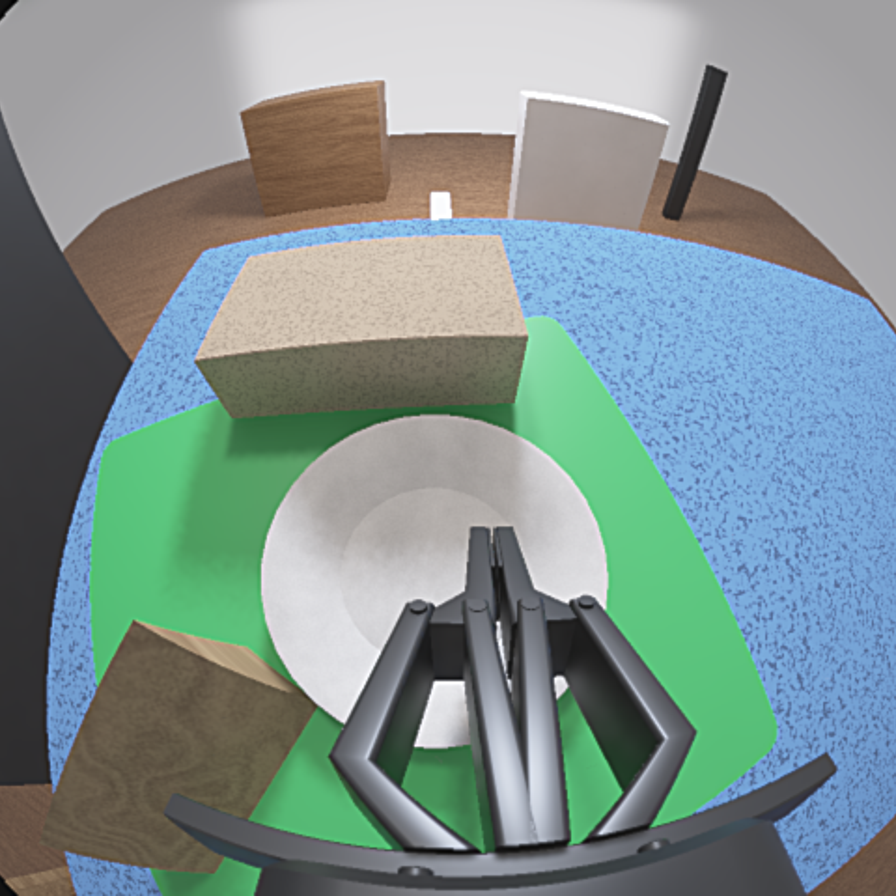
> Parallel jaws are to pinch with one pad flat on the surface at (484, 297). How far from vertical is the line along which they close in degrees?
0
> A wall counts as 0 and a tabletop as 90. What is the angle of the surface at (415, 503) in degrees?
90
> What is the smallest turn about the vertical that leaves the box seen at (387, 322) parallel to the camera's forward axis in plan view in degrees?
88
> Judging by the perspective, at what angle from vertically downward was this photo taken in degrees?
31
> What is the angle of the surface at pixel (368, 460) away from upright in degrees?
63
